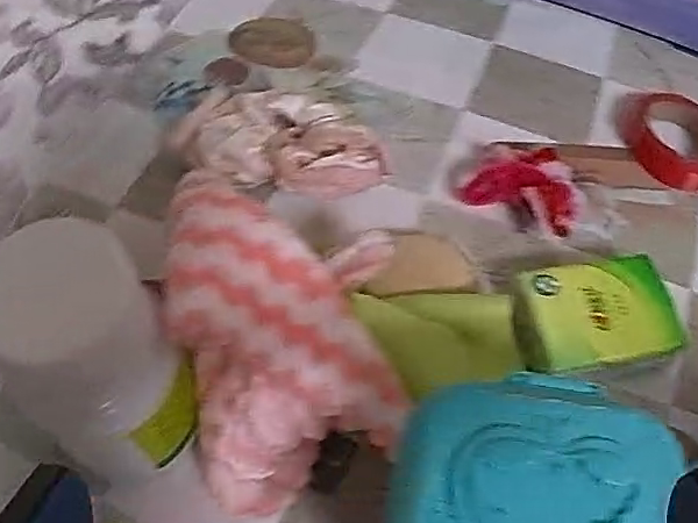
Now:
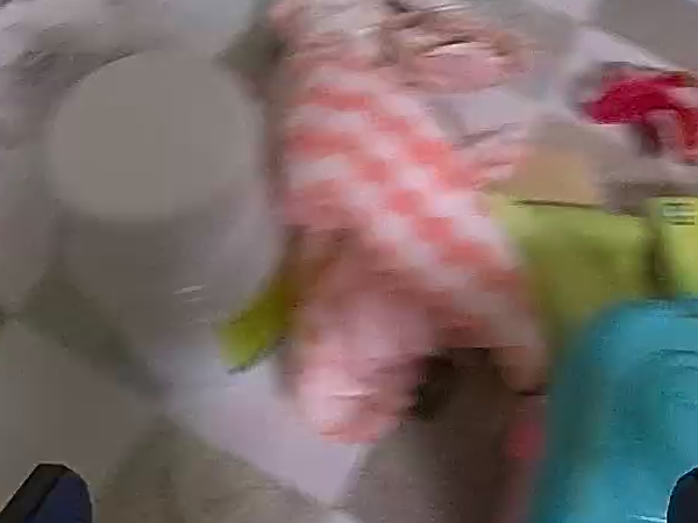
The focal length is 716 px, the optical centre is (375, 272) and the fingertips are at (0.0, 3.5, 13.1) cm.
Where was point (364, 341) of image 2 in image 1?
[261, 431]
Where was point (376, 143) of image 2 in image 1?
[243, 269]
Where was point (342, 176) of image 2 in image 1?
[213, 303]
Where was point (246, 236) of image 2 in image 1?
[146, 357]
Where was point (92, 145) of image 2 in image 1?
[10, 305]
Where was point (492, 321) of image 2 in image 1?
[362, 407]
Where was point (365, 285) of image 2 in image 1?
[253, 385]
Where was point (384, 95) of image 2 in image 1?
[248, 225]
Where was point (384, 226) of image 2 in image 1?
[256, 338]
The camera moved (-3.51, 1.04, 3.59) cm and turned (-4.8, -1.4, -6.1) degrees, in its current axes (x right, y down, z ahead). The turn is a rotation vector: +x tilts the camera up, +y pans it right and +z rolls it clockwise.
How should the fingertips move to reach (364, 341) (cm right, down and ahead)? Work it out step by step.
In image 1: (261, 431)
Lens distortion: small
With the camera's turn undone = (261, 431) rotated by (4.8, 1.4, 6.1) degrees = (268, 357)
Parallax in x = 268 − 364 = -96 px
Pixels from centre = 268 − 375 = -107 px
Depth = (focal length × move right − pixels from centre × move ahead) ÷ parallax = (716 × (-3.51) − (-107) × 3.59) ÷ (-96) = (-2513.16 − (-384.13)) ÷ (-96) = -2129.03 ÷ (-96) = 22.2 cm
Right of the camera = (x − centre x) × depth ÷ focal length = (364 − 375) × 22.2 ÷ 716 = -0.3 cm
Down from the camera = (y − centre y) × depth ÷ focal length = (341 − 272) × 22.2 ÷ 716 = 2.1 cm
Offset = (right, down, depth) − fingertips = (-0.3, 2.1, 22.2) − (0.0, 3.5, 13.1) = (-0.3, -1.4, 9.1) cm
Is that point where the fingertips would close? no
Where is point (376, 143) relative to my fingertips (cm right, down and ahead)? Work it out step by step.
In image 1: (243, 269)
Lens distortion: small
With the camera's turn undone = (243, 269) rotated by (4.8, 1.4, 6.1) degrees = (265, 196)
Parallax in x = 265 − 376 = -111 px
Pixels from centre = 265 − 375 = -110 px
Depth = (focal length × move right − pixels from centre × move ahead) ÷ parallax = (716 × (-3.51) − (-110) × 3.59) ÷ (-111) = (-2513.16 − (-394.9)) ÷ (-111) = -2118.26 ÷ (-111) = 19.1 cm
Right of the camera = (x − centre x) × depth ÷ focal length = (376 − 375) × 19.1 ÷ 716 = 0.0 cm
Down from the camera = (y − centre y) × depth ÷ focal length = (143 − 272) × 19.1 ÷ 716 = -3.4 cm
Offset = (right, down, depth) − fingertips = (0.0, -3.4, 19.1) − (0.0, 3.5, 13.1) = (0.0, -6.9, 6.0) cm
Is that point where the fingertips would close? no
